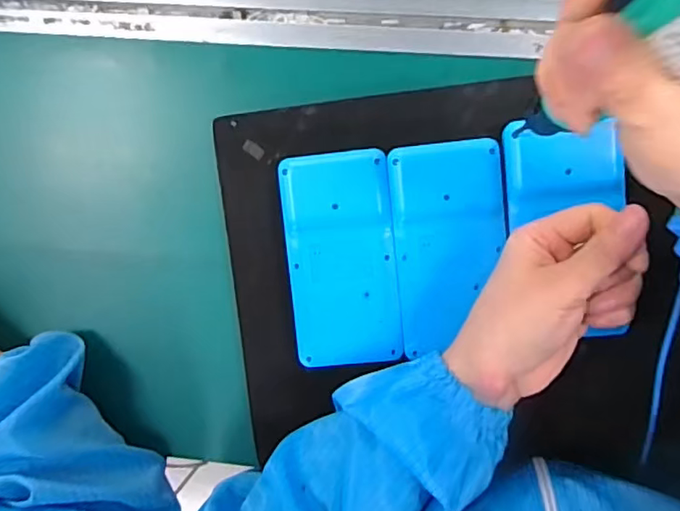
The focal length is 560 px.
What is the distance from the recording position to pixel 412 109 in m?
0.36

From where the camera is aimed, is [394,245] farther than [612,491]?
Yes

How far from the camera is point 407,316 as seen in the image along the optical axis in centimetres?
36.1

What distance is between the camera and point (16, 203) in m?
0.46

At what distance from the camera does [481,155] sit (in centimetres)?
34.3

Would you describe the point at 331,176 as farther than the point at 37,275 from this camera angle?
No

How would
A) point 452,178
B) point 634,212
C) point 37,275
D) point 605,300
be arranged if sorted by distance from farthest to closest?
point 37,275, point 452,178, point 605,300, point 634,212

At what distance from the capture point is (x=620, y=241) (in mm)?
277

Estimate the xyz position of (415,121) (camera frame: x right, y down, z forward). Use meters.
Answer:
(0.049, -0.087, 0.364)

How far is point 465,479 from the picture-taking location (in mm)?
296

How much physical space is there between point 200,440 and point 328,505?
13.6 cm

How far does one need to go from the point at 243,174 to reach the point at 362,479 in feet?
0.68

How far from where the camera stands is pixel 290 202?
1.185ft

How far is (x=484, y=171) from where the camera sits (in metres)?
0.34

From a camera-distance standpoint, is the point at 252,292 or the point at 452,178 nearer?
the point at 452,178

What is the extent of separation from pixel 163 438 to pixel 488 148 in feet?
1.02

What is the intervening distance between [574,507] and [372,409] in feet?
0.38

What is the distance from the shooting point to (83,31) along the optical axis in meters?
0.39

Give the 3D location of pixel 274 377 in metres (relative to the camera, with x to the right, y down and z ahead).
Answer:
(-0.047, 0.086, 0.396)

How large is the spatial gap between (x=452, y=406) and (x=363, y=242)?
0.12 meters

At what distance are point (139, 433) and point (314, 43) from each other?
1.021 feet

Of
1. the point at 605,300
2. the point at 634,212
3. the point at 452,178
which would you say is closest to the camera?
the point at 634,212

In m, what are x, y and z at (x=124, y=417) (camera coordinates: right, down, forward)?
(-0.161, 0.120, 0.415)
